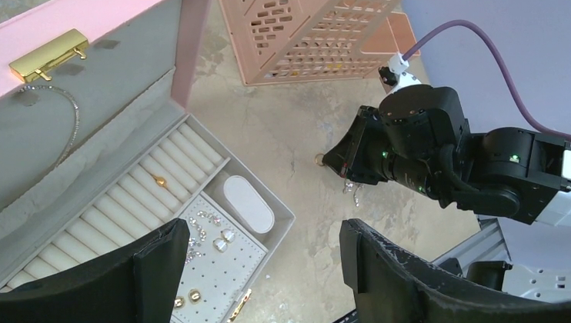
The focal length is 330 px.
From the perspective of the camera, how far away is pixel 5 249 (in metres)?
0.240

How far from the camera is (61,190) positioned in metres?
0.245

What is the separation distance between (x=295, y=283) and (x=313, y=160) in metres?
0.186

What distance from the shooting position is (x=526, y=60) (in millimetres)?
637

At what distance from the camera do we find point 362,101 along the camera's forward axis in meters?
0.617

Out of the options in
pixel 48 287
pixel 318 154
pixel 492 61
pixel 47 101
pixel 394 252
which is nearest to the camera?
pixel 48 287

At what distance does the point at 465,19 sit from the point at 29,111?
0.805 m

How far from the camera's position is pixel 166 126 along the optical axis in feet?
1.084

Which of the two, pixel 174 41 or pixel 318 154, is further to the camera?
pixel 318 154

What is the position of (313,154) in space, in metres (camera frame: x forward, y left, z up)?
(0.525, -0.044, 0.010)

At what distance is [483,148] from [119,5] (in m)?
0.321

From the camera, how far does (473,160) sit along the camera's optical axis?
322mm

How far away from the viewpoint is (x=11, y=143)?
0.178 m

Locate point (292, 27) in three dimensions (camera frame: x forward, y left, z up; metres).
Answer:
(0.384, -0.008, 0.154)

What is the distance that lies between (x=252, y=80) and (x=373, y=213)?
29.5 centimetres

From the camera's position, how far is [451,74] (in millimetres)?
764

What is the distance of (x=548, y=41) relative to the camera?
605mm

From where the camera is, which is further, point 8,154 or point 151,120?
point 151,120

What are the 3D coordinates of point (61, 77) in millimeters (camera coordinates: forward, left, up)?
(177, 120, 45)

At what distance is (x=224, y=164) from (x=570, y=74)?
2.094ft

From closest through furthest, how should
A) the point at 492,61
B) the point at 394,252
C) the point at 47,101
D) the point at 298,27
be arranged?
the point at 394,252, the point at 47,101, the point at 298,27, the point at 492,61

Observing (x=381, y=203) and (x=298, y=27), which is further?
(x=381, y=203)

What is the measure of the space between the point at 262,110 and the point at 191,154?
0.571 feet
